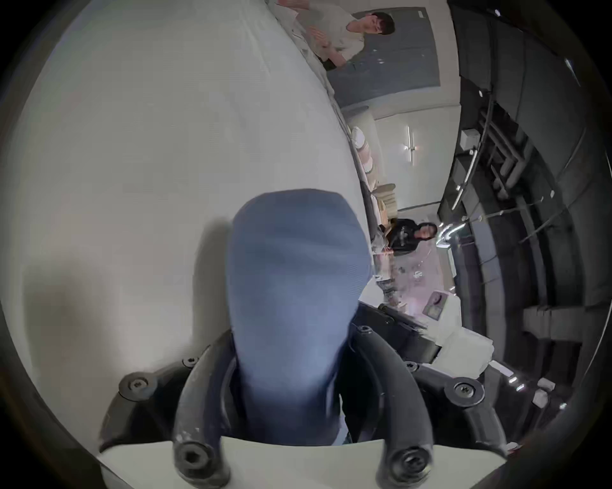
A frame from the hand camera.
### distance the spot at pixel <439, 123> and the spot at pixel <456, 246>
Give it in m. Use a full sentence.
The spot at pixel <439, 123> and the spot at pixel <456, 246> sit about 3.32 m from each other.

### Compute the depth of the spot at pixel <430, 217> in camera coordinates. Give it in m. Use a full sentence.
The distance between the camera and the spot at pixel <430, 217> comes out to 5.19 m.

### Does the camera see the spot at pixel <439, 123> at a greater distance than the spot at pixel <446, 186>?
Nope.

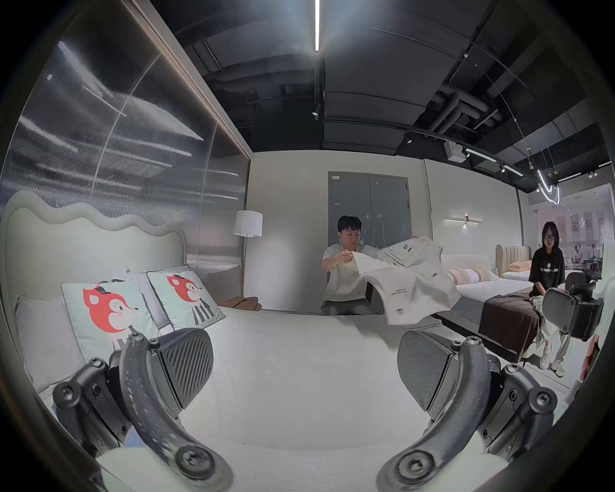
### distance the spot at pixel <304, 245> and the spot at pixel <457, 237>
Give it in m. Use a full sentence.
The spot at pixel <304, 245> and the spot at pixel <457, 237> sit about 2.91 m from each other.

### Compute the depth of the spot at pixel <457, 237> in camera coordinates. Give it in m. Use a full sentence.
The distance between the camera and the spot at pixel <457, 237> comes out to 2.71 m.

### Does the camera see the spot at pixel <218, 127> at a greater distance than the spot at pixel <304, 245>?
Nope.

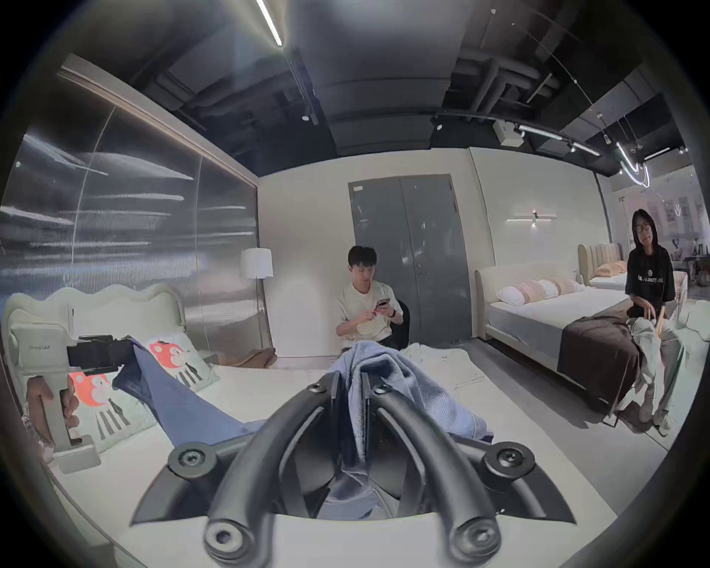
### distance the spot at pixel <451, 118> and the spot at pixel <480, 144>
Give it in m. Use a full sentence.
The spot at pixel <451, 118> and the spot at pixel <480, 144> sit about 0.62 m from each other.

### Compute the depth of the spot at pixel <500, 178> in camera coordinates. Give it in m. Use a full sentence.
The distance between the camera and the spot at pixel <500, 178> comes out to 2.41 m.

